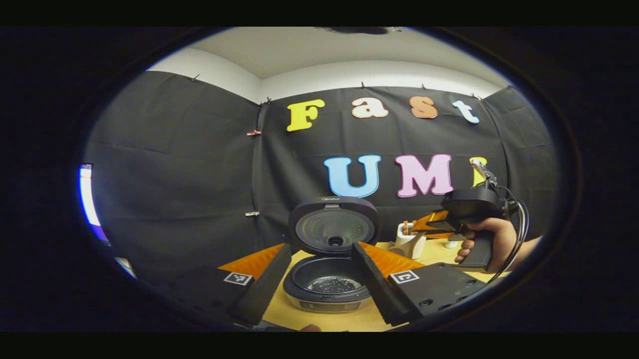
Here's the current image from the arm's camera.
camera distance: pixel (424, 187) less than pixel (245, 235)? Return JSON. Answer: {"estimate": true}
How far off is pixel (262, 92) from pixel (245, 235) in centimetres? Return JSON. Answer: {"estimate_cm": 157.7}
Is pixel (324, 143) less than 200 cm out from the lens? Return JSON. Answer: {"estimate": true}
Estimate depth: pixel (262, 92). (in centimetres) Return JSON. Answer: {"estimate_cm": 138.9}
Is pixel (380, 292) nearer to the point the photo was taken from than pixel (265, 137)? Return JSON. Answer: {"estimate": true}
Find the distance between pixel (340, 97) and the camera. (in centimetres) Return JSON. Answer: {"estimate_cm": 96.8}
